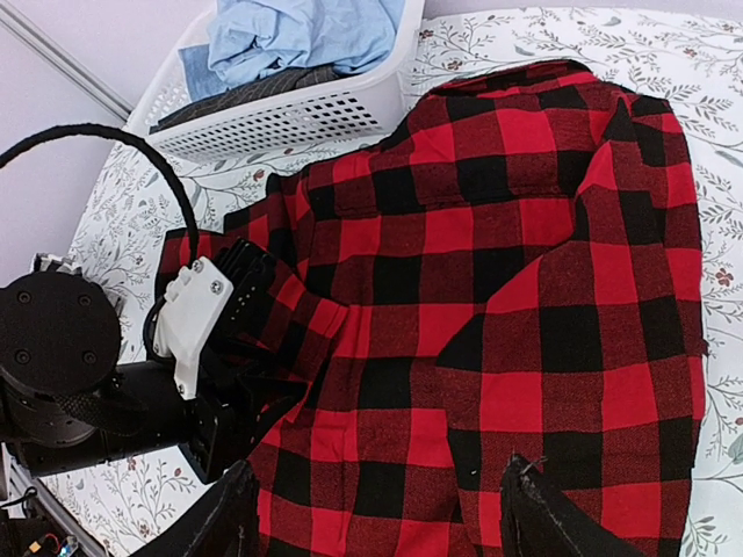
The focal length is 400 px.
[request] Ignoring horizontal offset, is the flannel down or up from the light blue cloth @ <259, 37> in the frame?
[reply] Down.
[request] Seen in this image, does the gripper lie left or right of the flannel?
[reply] Left.
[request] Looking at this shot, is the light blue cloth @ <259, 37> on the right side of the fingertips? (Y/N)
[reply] N.
